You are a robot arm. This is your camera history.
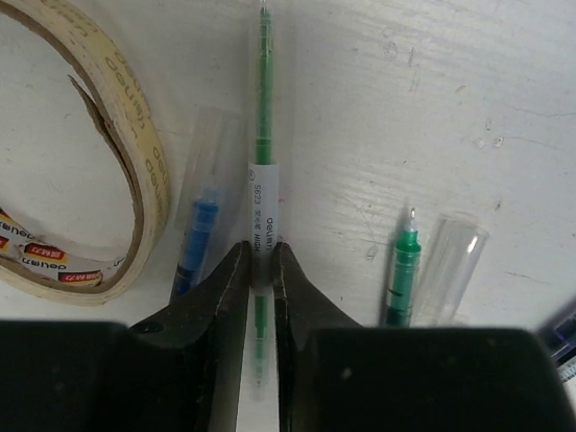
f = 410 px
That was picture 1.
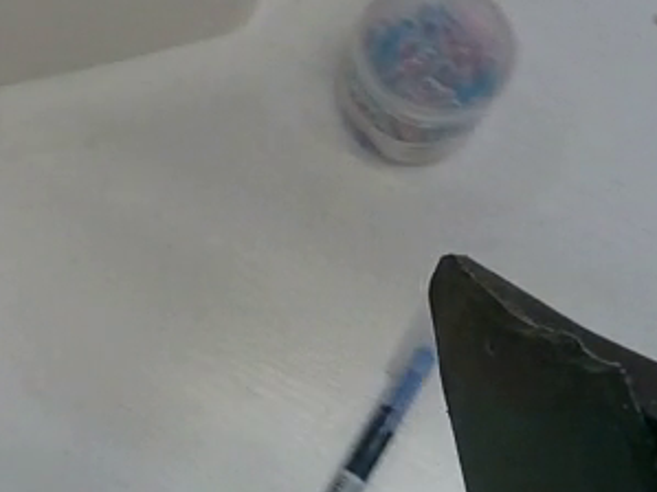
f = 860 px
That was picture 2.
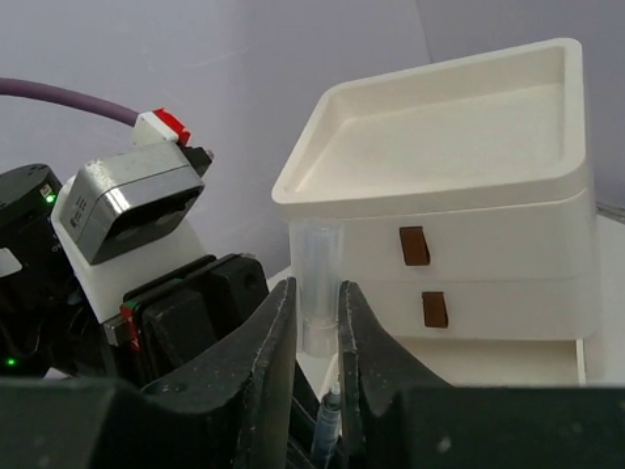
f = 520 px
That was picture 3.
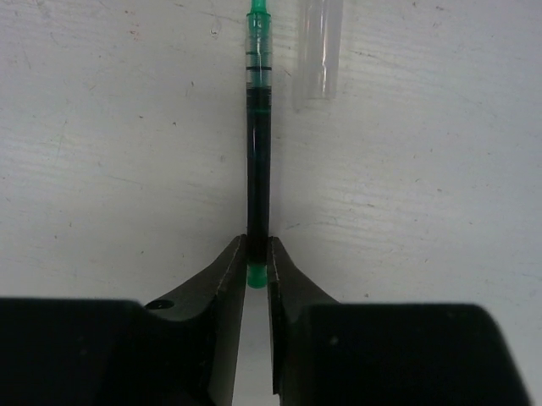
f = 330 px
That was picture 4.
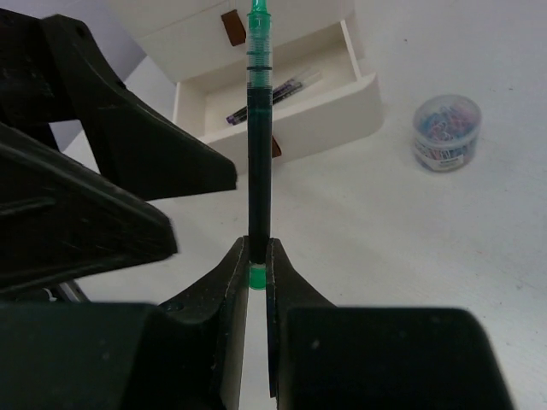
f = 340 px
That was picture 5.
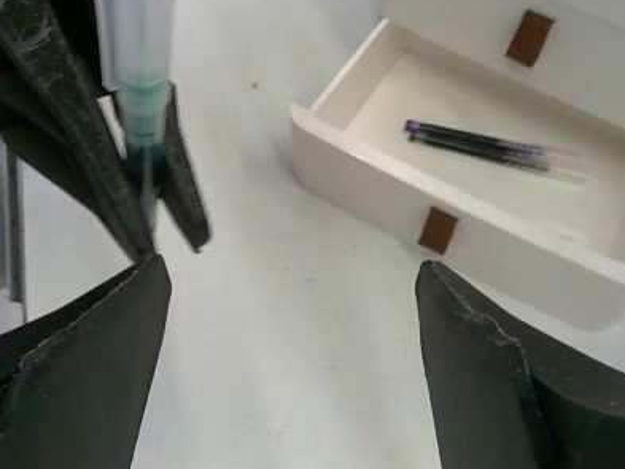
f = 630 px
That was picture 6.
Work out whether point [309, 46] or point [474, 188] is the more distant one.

Point [309, 46]

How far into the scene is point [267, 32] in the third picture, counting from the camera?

74.0 cm

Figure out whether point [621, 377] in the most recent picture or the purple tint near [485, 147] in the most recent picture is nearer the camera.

Point [621, 377] in the most recent picture

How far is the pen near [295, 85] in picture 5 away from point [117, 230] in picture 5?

42.2 cm

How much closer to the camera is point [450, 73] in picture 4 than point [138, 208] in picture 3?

6.0 cm

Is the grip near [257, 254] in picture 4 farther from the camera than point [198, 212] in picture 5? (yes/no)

No

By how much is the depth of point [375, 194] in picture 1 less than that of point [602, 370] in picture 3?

34.8 cm

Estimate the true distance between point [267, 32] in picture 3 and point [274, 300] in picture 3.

68.8 cm

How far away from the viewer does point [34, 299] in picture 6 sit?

45.8 cm

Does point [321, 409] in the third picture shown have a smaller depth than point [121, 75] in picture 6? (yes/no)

No

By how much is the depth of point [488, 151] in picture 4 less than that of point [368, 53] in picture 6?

34.8 cm

